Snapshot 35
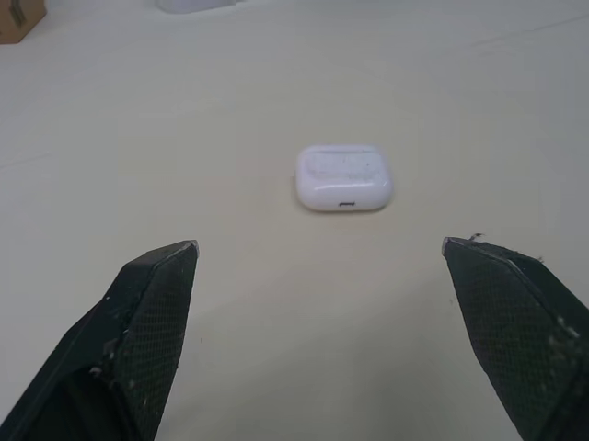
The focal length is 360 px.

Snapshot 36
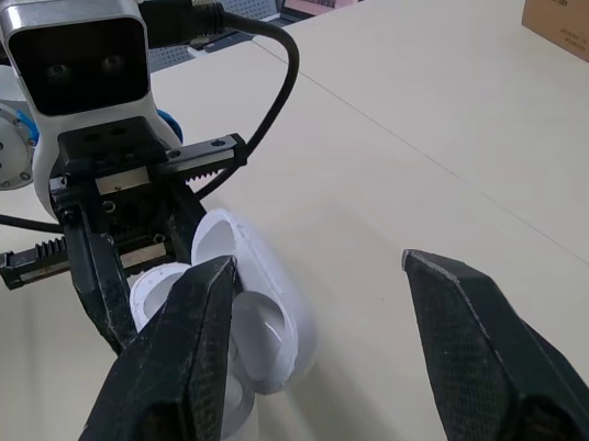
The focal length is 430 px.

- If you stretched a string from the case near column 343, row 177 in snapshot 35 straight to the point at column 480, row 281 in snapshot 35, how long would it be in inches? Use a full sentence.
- A string stretched from the case near column 343, row 177 in snapshot 35 to the point at column 480, row 281 in snapshot 35 would measure 4.7 inches.
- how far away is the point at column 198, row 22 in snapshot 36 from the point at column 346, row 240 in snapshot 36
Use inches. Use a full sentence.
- distance from the point at column 346, row 240 in snapshot 36 to the point at column 198, row 22 in snapshot 36 is roughly 7.3 inches
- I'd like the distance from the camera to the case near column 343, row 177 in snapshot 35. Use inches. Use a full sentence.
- Looking through the camera, the case near column 343, row 177 in snapshot 35 is about 7.7 inches away.
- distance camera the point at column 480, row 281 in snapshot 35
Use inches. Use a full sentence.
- From the lens, the point at column 480, row 281 in snapshot 35 is about 3.2 inches away.
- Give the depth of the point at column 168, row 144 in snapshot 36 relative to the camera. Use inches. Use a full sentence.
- The camera is separated from the point at column 168, row 144 in snapshot 36 by 7.1 inches.
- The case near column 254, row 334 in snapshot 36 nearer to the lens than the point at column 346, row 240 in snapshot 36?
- yes
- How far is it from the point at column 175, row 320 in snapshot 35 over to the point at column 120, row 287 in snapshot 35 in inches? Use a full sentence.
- The 3D distance between the point at column 175, row 320 in snapshot 35 and the point at column 120, row 287 in snapshot 35 comes to 0.7 inches.
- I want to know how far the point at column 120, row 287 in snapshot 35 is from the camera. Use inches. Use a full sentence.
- Along the camera's viewing axis, the point at column 120, row 287 in snapshot 35 is 2.7 inches out.
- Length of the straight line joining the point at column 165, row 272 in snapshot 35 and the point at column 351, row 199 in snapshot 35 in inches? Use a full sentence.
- In the real scene, the point at column 165, row 272 in snapshot 35 and the point at column 351, row 199 in snapshot 35 are separated by 5.1 inches, point to point.
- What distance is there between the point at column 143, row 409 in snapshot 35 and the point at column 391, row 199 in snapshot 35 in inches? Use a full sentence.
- The distance separating the point at column 143, row 409 in snapshot 35 and the point at column 391, row 199 in snapshot 35 is roughly 6.4 inches.
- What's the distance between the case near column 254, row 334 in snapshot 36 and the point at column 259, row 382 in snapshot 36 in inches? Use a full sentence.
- The segment joining the case near column 254, row 334 in snapshot 36 and the point at column 259, row 382 in snapshot 36 has a length of 0.4 inches.
